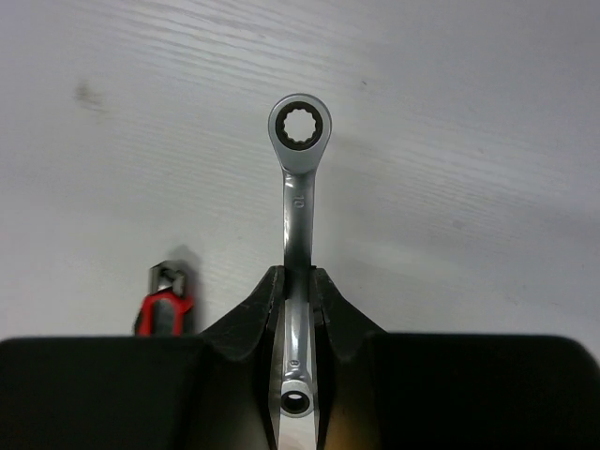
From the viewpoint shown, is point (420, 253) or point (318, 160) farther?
point (420, 253)

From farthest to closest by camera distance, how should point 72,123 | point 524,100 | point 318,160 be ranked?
point 72,123, point 524,100, point 318,160

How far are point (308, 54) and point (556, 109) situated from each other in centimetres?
11.7

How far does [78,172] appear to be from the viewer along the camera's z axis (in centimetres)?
19.9

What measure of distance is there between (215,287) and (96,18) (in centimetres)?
14.9

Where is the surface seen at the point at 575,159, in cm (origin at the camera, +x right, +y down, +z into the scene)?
(13.2, -3.0, 17.3)

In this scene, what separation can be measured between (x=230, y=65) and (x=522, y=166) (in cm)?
14.9

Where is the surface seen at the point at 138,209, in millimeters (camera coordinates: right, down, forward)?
(-86, -8, 201)

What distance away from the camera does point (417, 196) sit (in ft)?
0.61

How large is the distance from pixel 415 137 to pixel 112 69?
0.504ft

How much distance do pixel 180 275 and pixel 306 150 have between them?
10.7 cm

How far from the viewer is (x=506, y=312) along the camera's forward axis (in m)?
0.20

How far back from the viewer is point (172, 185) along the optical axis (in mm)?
195

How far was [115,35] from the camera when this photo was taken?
0.18 metres

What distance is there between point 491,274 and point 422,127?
0.09 meters

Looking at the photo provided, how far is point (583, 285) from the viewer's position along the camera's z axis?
18.8 cm

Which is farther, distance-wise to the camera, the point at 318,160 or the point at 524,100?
the point at 524,100

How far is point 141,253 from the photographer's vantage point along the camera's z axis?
8.15 inches

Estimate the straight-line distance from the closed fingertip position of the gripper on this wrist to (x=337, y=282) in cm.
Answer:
5.7

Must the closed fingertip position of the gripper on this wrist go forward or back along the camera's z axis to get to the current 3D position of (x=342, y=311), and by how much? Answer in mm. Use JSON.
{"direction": "back", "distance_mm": 55}

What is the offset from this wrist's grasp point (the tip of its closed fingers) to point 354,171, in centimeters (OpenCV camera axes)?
(2.9, -4.7, 3.5)

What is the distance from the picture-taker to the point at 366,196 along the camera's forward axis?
187 mm

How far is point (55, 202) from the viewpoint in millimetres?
204

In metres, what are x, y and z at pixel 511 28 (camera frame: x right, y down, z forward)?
(0.095, -0.087, 0.162)

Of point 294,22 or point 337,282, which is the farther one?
point 337,282

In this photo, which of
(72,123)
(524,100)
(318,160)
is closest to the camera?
(318,160)

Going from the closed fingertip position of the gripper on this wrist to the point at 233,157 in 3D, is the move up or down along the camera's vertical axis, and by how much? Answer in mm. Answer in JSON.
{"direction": "up", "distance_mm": 55}
